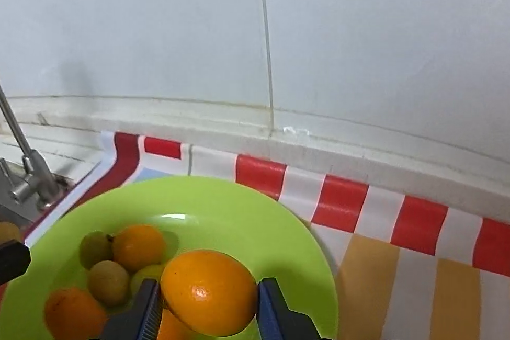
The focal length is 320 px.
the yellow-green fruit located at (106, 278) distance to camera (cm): 18.5
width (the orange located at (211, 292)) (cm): 3.6
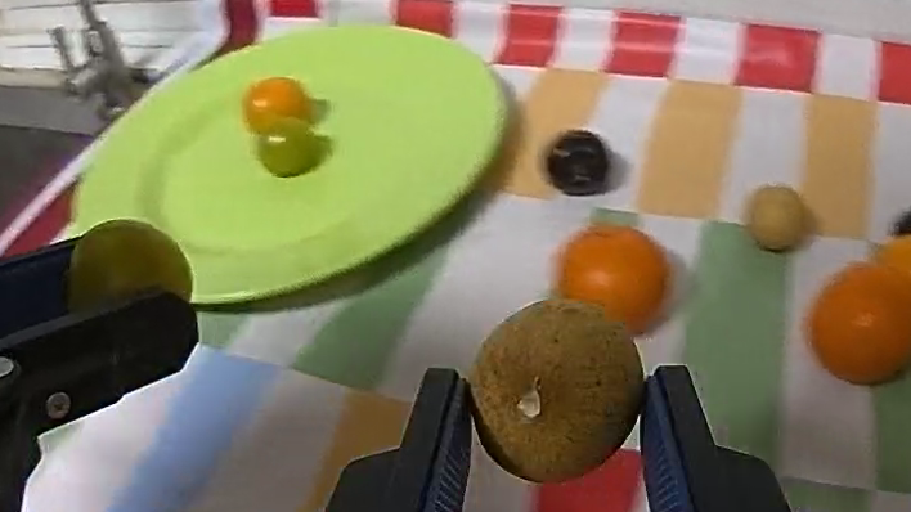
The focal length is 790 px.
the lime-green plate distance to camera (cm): 39.1
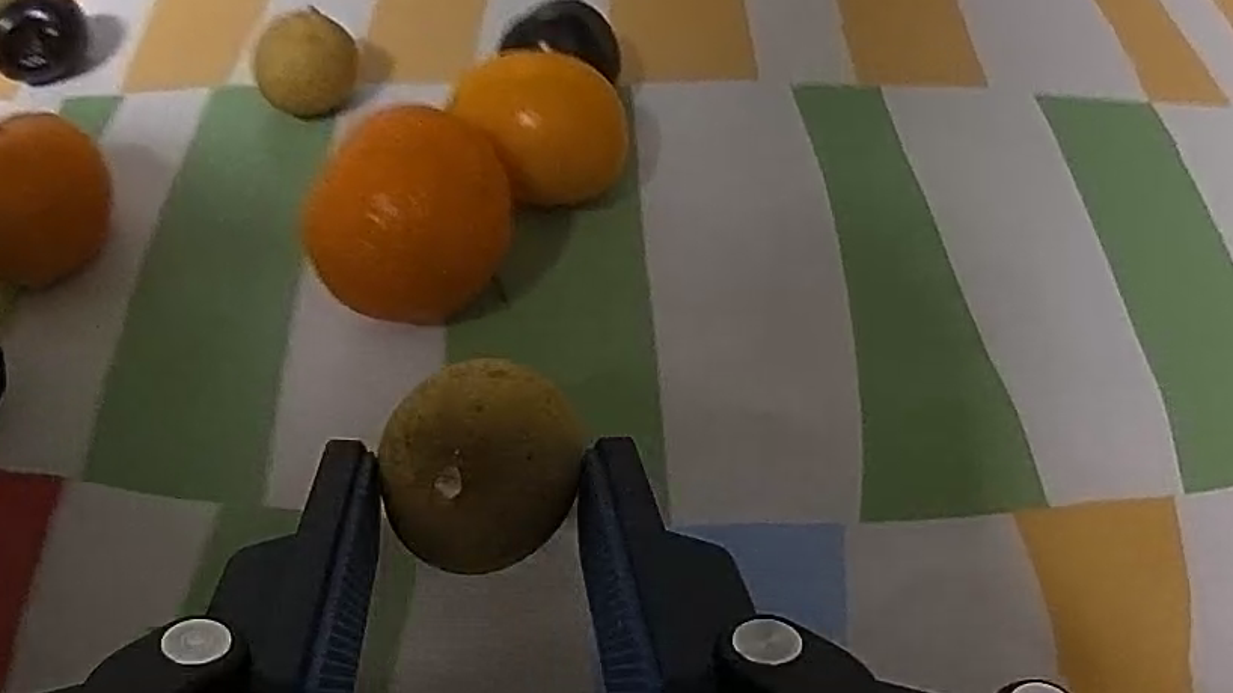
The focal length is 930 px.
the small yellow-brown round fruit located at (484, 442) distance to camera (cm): 10.6
